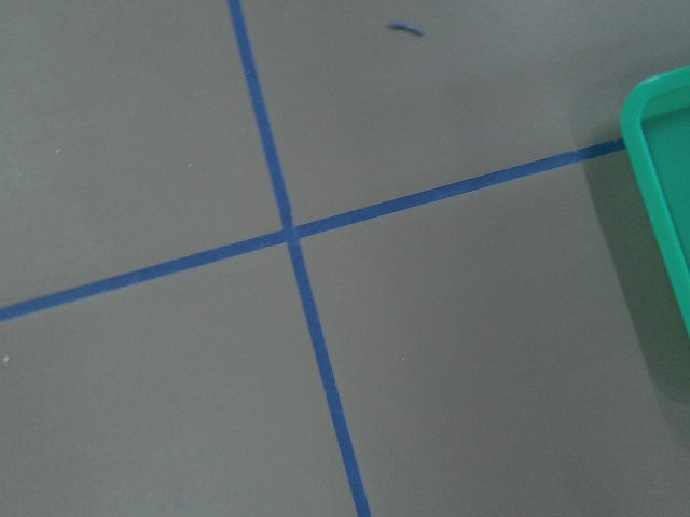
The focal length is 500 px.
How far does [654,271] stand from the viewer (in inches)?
16.34

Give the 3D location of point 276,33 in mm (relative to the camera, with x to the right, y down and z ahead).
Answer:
(-58, -193, 424)

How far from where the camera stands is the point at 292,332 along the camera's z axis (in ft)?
1.345

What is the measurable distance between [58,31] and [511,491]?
53.8 cm

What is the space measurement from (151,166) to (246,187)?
3.20 inches

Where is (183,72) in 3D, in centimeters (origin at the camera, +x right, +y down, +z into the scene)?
(-13.6, -15.9, 42.2)

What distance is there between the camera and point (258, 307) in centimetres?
41.1

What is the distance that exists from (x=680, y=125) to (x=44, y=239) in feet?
1.768

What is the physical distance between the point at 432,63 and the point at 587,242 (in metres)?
0.199

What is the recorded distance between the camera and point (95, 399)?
40.5cm

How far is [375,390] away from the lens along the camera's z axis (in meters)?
0.408

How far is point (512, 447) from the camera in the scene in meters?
0.406

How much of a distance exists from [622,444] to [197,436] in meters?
0.346

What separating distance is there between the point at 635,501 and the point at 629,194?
0.252m

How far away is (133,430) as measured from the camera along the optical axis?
404mm

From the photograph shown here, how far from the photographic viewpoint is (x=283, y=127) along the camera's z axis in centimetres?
42.0

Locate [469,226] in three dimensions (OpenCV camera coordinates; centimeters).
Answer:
(10.4, -2.8, 41.6)

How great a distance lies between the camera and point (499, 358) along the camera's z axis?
410 millimetres
